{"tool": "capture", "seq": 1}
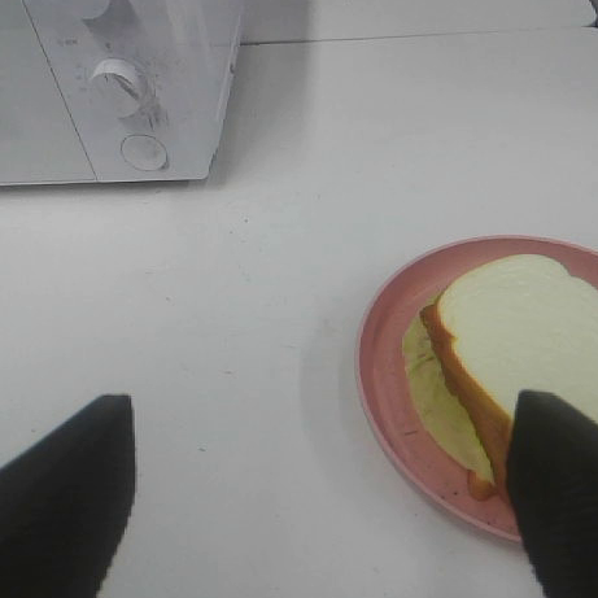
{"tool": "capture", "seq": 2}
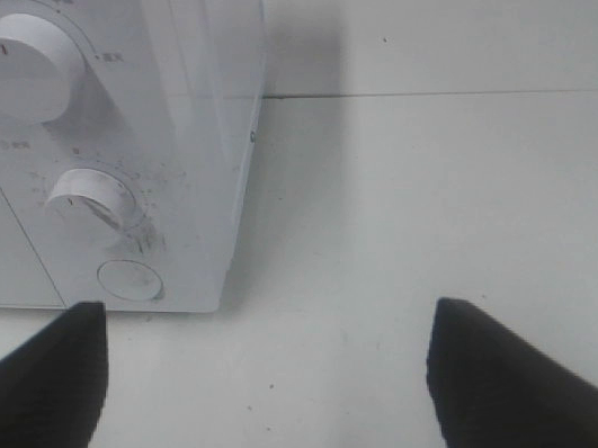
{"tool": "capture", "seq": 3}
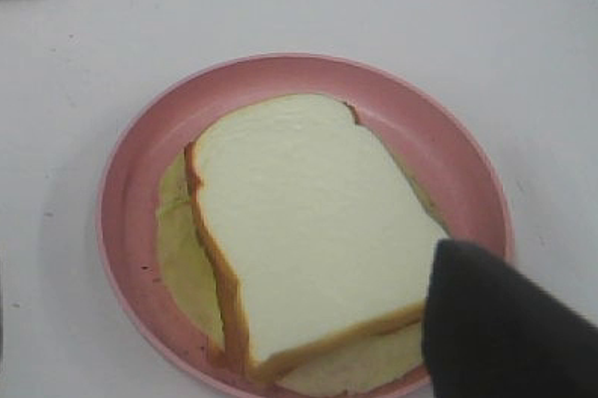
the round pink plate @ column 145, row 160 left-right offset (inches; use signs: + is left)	1.2
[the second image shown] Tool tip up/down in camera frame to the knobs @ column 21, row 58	up
